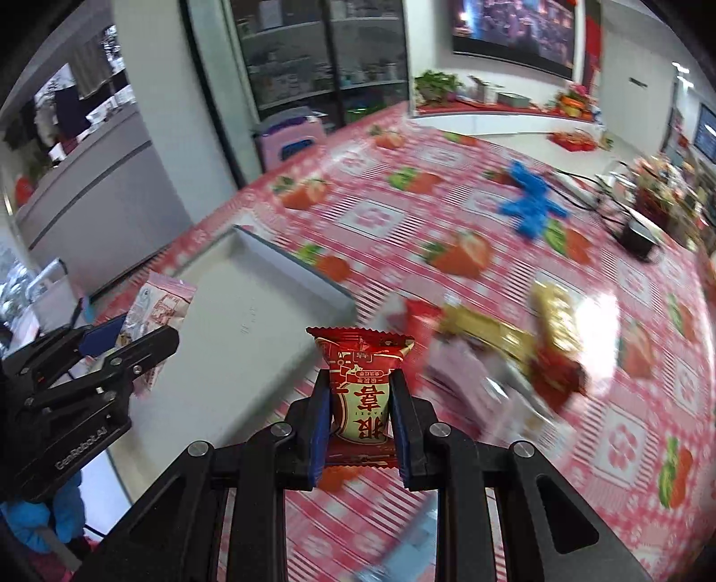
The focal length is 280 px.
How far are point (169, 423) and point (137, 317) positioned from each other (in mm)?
121

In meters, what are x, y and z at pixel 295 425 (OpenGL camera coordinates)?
(-0.021, -0.038, -0.080)

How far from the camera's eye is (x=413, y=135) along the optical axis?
0.513 metres

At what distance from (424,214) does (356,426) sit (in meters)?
0.309

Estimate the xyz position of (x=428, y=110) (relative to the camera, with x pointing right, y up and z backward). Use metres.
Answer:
(0.443, 1.289, -1.448)

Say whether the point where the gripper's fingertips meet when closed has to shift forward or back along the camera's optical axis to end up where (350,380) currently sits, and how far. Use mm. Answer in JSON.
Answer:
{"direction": "back", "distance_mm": 25}

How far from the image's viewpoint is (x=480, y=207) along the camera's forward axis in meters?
0.344

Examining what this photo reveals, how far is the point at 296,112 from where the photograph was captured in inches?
39.75

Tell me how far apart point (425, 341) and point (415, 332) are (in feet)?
0.036

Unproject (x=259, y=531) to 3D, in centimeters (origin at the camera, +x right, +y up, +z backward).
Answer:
(-2.1, -4.6, -4.0)

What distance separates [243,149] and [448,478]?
1.237 metres

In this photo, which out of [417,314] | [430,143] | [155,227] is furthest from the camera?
[155,227]

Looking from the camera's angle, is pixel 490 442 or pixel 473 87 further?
pixel 473 87

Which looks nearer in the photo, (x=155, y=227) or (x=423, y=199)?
(x=423, y=199)

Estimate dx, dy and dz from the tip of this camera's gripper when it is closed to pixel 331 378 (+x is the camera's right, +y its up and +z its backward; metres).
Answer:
(-0.013, 0.008, 0.025)

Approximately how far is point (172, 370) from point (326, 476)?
193 millimetres

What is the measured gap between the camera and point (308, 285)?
0.273m

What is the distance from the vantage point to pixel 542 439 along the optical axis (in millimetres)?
149

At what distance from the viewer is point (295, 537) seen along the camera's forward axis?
0.487 ft

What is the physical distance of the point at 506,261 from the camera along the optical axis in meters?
0.282

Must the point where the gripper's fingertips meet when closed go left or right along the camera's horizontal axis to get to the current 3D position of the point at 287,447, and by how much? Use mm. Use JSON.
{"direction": "left", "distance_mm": 23}

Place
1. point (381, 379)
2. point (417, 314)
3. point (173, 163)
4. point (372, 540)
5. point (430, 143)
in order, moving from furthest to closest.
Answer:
point (173, 163), point (430, 143), point (417, 314), point (372, 540), point (381, 379)

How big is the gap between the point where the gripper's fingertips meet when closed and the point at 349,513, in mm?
119

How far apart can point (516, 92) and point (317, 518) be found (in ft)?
9.584

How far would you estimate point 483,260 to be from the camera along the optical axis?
0.286 meters

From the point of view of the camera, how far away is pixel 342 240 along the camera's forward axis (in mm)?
326

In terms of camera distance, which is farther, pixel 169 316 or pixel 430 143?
pixel 430 143
